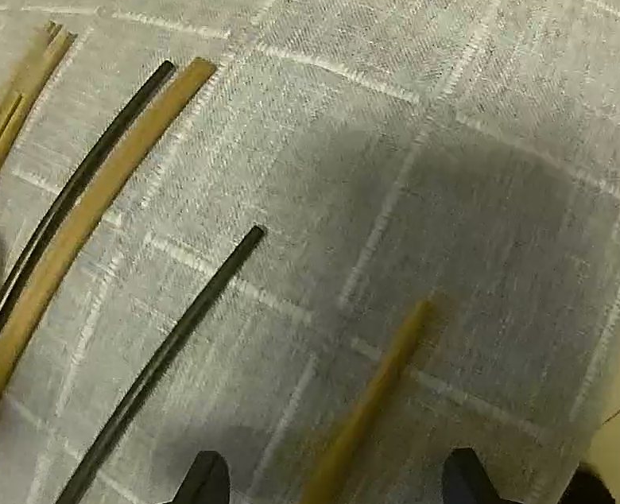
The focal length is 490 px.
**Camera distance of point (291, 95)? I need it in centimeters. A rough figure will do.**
around 15 centimeters

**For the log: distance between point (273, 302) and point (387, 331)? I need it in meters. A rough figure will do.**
around 0.03 meters

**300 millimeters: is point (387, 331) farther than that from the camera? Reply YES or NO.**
NO

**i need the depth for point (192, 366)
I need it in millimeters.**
around 134 millimeters

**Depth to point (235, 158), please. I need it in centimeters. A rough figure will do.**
around 15 centimeters

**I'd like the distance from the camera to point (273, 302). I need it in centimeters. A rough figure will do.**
around 13 centimeters

